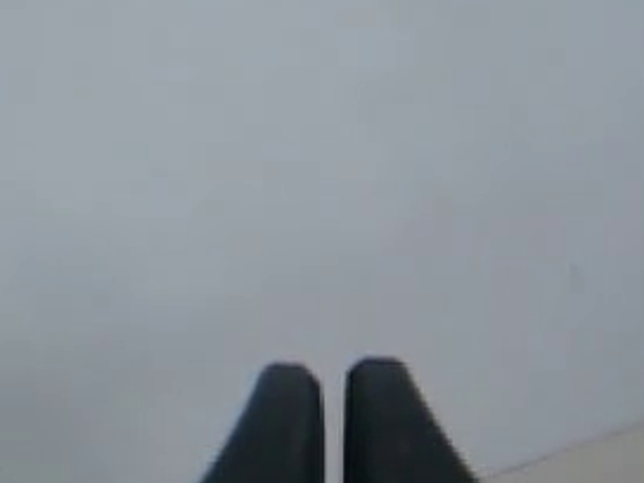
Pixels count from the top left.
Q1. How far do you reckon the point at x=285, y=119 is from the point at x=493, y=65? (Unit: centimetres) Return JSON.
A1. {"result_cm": 12.2}

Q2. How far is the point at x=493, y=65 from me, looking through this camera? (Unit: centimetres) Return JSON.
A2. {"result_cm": 63.8}

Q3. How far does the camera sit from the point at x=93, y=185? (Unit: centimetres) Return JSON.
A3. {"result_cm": 69.0}

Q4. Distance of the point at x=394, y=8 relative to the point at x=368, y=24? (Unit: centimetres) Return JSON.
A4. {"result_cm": 1.7}

